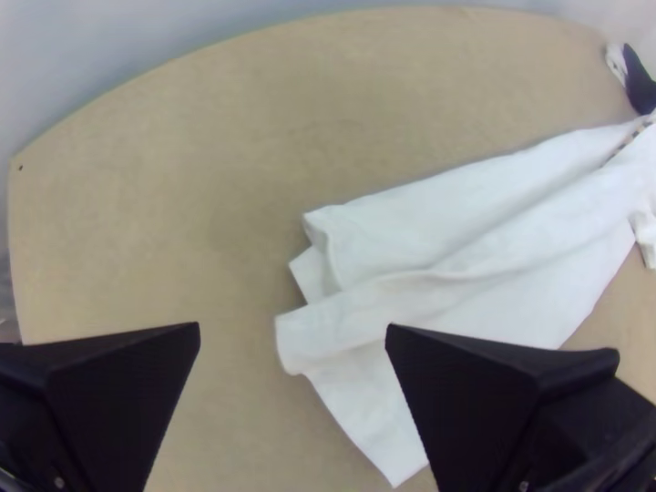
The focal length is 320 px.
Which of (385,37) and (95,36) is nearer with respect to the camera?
(95,36)

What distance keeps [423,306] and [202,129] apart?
0.711 feet

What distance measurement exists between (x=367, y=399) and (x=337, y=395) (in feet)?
0.060

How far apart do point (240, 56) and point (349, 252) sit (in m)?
0.224

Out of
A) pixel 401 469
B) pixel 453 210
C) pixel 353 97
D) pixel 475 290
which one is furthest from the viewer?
pixel 353 97

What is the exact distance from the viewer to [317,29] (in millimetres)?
276

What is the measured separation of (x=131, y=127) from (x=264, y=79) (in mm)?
131

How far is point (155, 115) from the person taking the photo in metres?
0.238

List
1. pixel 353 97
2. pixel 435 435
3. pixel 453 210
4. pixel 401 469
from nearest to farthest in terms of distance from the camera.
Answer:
pixel 435 435
pixel 401 469
pixel 453 210
pixel 353 97

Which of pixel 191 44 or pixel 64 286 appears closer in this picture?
pixel 64 286

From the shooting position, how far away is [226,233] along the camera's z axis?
21.9cm

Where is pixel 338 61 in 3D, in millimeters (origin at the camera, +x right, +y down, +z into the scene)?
(15, -177, 266)

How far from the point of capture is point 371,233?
0.199 meters

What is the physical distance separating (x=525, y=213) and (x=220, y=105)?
0.266 meters

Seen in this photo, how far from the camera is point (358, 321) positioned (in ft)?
0.523

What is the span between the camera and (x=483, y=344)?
70mm

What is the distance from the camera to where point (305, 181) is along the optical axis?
9.16 inches

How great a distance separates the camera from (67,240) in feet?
0.672

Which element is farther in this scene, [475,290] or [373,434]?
[475,290]

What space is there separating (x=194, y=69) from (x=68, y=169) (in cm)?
15.9

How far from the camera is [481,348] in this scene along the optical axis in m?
0.066

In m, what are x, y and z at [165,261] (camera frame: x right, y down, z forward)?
(-0.119, 0.011, 0.210)

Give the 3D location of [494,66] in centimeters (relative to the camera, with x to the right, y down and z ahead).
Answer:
(20.2, -20.9, 28.9)
